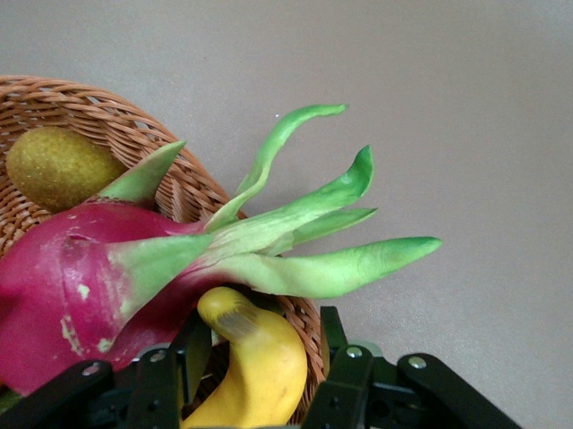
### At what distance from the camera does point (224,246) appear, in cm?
15

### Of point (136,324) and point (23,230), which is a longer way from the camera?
point (23,230)

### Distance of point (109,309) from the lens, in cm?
14

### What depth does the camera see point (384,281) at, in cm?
25

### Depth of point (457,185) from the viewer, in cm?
27

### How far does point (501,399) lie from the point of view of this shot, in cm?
24

